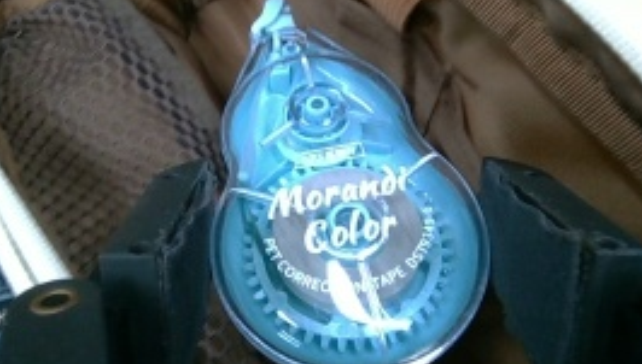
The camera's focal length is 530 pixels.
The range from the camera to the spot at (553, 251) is 77 millimeters.
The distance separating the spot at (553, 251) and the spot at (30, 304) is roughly 71 millimeters.
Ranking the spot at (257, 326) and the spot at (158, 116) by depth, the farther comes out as the spot at (158, 116).
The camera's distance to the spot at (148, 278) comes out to 68 millimeters.
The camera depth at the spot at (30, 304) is 64 millimeters.
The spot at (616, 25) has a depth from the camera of 73 millimeters.
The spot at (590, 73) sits 80 millimeters from the camera.
